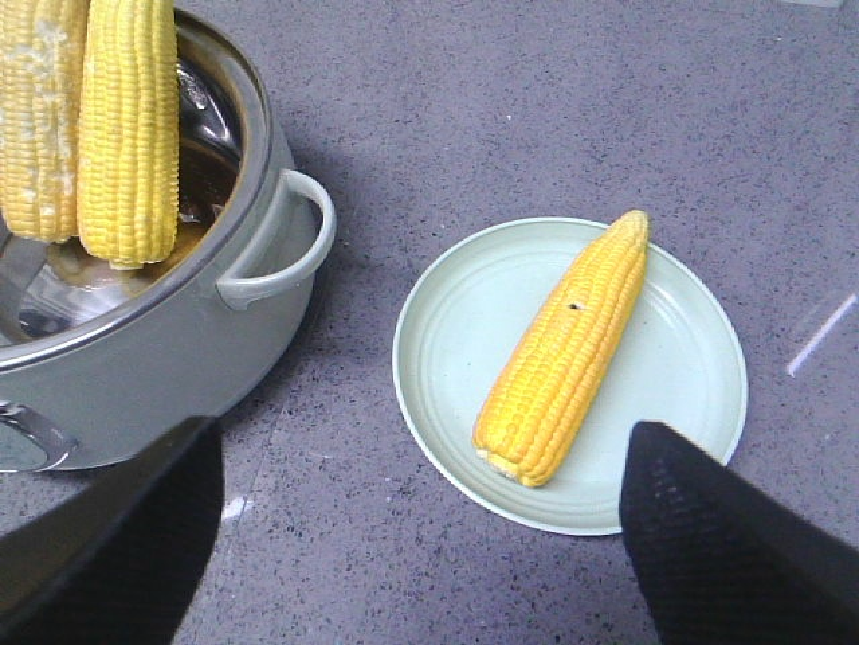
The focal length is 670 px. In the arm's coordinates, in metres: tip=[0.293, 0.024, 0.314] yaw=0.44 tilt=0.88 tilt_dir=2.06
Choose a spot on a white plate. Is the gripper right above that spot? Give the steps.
White plate: at (678, 366)
Going straight down, the gripper lands at: (449, 603)
Error right in the picture ≈ 0.135 m
Error up in the picture ≈ 0.127 m
Picture right, in the arm's axes = (cos(yaw), sin(yaw)) = (cos(0.44), sin(0.44)) = (0.905, 0.426)
Picture up, in the arm's axes = (-sin(yaw), cos(yaw)) = (-0.426, 0.905)
Move = error right × picture right + error up × picture up = 0.135 × (0.905, 0.426) + 0.127 × (-0.426, 0.905) = (0.068, 0.172) m
New position = tip + move = (0.293, 0.024) + (0.068, 0.172) = (0.361, 0.196) m
Length of the move = √(0.068² + 0.172²) = 0.185 m
Lined up (within 0.02 m)? 0.185 ≥ 0.02, so no
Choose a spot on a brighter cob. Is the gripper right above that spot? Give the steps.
Brighter cob: at (538, 402)
Going straight down, the gripper lands at: (449, 603)
Error right in the picture ≈ 0.046 m
Error up in the picture ≈ 0.089 m
Picture right, in the arm's axes = (cos(yaw), sin(yaw)) = (cos(0.44), sin(0.44)) = (0.905, 0.426)
Picture up, in the arm's axes = (-sin(yaw), cos(yaw)) = (-0.426, 0.905)
Move = error right × picture right + error up × picture up = 0.046 × (0.905, 0.426) + 0.089 × (-0.426, 0.905) = (0.004, 0.100) m
New position = tip + move = (0.293, 0.024) + (0.004, 0.100) = (0.297, 0.124) m
Length of the move = √(0.004² + 0.100²) = 0.100 m
Lined up (within 0.02 m)? 0.100 ≥ 0.02, so no
